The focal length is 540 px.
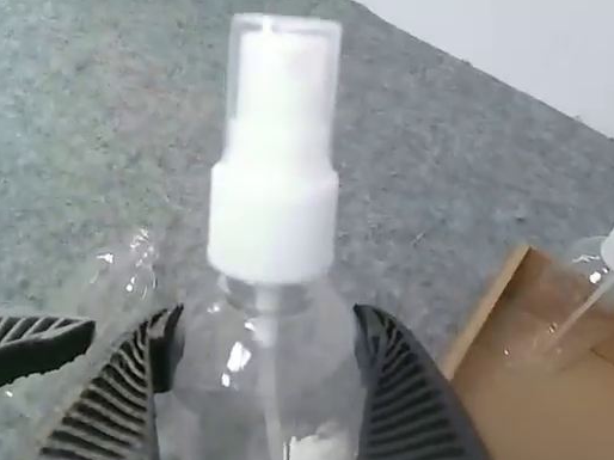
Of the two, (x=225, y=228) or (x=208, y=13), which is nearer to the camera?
(x=225, y=228)

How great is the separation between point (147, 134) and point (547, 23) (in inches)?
11.57

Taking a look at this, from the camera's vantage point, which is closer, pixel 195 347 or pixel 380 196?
pixel 195 347

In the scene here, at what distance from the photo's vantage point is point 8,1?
44.0 cm

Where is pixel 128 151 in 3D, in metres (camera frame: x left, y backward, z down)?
(0.122, -0.365, -0.054)

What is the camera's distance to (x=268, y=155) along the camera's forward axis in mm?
92

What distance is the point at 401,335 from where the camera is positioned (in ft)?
0.377

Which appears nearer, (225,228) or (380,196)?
(225,228)

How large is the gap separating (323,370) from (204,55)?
364 mm

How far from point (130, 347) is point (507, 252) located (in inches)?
11.61

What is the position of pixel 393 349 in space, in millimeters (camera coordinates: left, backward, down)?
(-18, -110, 24)

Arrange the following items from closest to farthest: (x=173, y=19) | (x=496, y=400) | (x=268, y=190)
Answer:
(x=268, y=190)
(x=496, y=400)
(x=173, y=19)

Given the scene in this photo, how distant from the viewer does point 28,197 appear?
0.339 metres

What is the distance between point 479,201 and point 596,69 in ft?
0.425

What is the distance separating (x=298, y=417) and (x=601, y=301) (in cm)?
18.5

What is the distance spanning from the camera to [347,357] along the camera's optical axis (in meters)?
0.113

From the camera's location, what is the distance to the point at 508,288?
1.009ft

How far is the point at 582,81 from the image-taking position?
15.70 inches

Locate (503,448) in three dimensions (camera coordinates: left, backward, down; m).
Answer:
(-0.102, -0.284, 0.113)

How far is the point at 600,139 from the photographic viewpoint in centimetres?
41.2

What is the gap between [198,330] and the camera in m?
0.108

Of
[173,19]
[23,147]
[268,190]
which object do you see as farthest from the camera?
[173,19]

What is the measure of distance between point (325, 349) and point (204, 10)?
0.413 m
